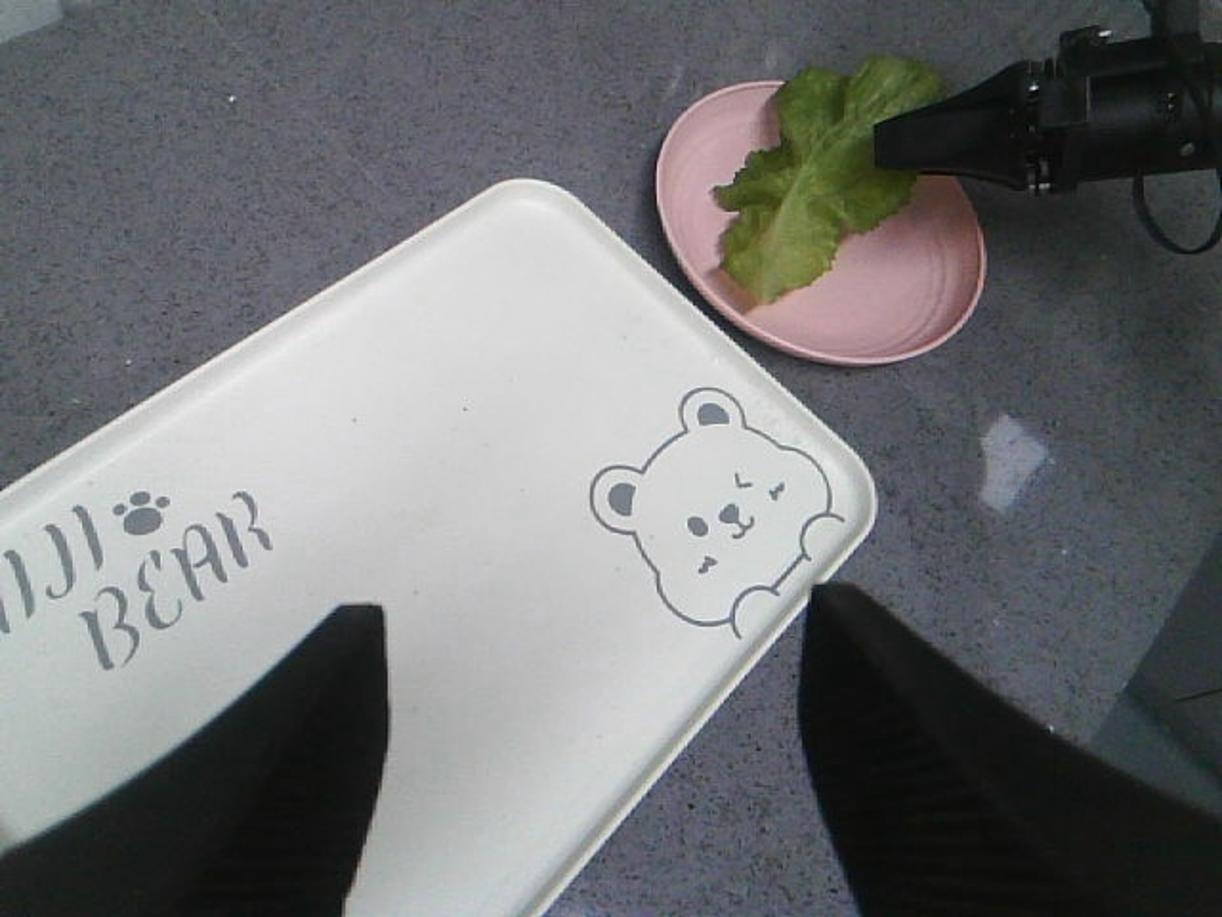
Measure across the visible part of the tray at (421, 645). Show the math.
Physical span ≈ 27.0 cm
Endpoints: (150, 399), (617, 823)
Apparent span = √((617 − 150)² + (823 − 399)²) = 631 px
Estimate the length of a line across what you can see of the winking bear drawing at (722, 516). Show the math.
Physical span ≈ 8.7 cm
Endpoints: (654, 453), (787, 576)
Apparent span = √((787 − 654)² + (576 − 453)²) = 181 px
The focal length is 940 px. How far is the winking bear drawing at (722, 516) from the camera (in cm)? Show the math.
Distance = focal length × physical span ÷ apparent span = 940 × 8.7 ÷ 181 = 45.2 cm
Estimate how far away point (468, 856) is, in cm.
36.9
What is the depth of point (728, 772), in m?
0.409
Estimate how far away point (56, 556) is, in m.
0.388
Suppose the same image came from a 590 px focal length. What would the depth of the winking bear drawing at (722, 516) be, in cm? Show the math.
Distance = focal length × physical span ÷ apparent span = 590 × 8.7 ÷ 181 = 28.4 cm
